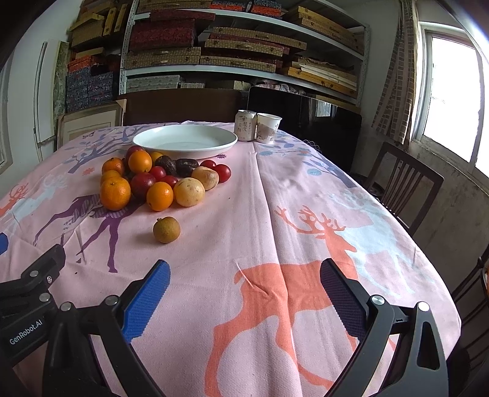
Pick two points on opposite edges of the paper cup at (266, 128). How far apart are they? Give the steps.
Real size ≈ 6.0 cm
Edges: (256, 127), (277, 130)
Size in pixels = √((277 − 256)² + (130 − 127)²) = 21 px
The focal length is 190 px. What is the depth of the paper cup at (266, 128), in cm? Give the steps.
Distance = focal length × real size ÷ size in pixels = 190 × 6.0 ÷ 21 = 54.3 cm
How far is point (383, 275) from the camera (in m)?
0.174
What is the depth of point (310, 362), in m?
0.098
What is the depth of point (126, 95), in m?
0.948
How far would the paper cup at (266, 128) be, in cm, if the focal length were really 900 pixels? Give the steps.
Distance = focal length × real size ÷ size in pixels = 900 × 6.0 ÷ 21 = 257.1 cm
